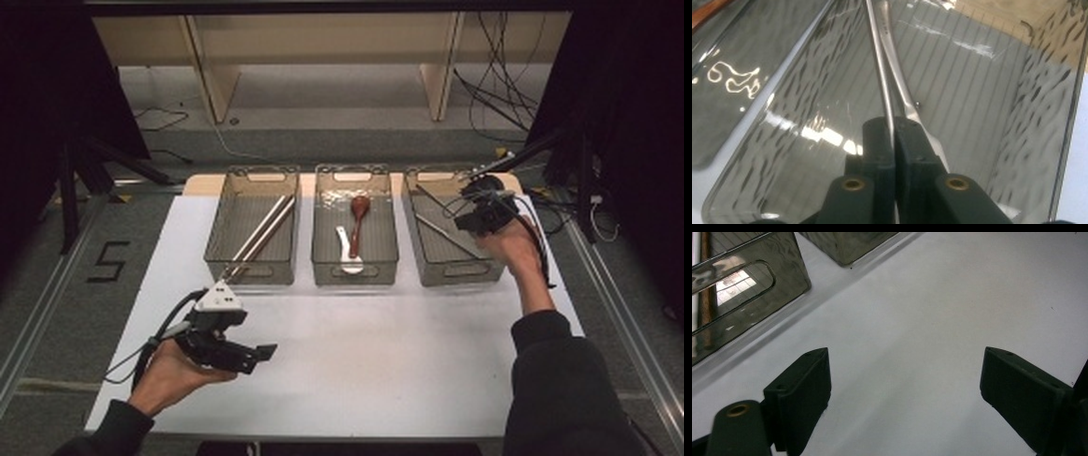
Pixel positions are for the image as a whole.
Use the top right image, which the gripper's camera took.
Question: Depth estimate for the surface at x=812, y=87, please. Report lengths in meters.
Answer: About 0.189 meters.

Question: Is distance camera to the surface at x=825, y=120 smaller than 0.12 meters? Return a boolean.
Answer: False

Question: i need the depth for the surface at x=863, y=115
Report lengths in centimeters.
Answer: I'd estimate 22.1 centimeters.

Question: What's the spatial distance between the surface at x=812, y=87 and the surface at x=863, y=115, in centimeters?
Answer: roughly 5.0 centimeters

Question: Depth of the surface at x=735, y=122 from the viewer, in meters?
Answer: It's roughly 0.197 meters from the lens.

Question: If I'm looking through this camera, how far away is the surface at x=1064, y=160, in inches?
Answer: 6.0 inches or so.

